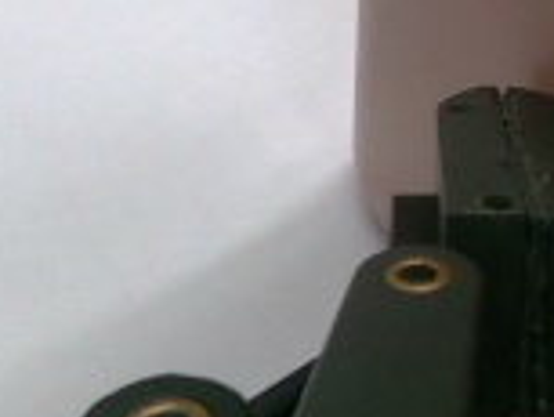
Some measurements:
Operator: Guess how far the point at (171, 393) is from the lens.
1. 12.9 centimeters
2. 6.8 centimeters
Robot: 2.
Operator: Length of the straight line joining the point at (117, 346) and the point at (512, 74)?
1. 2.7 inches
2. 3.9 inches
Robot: 2.
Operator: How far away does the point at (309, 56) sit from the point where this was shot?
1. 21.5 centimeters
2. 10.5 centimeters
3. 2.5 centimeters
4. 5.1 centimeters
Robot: 1.
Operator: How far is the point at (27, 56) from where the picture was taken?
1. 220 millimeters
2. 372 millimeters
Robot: 1.
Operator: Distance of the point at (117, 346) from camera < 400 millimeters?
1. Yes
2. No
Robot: 1.
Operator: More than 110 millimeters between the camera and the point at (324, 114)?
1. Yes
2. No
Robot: 1.
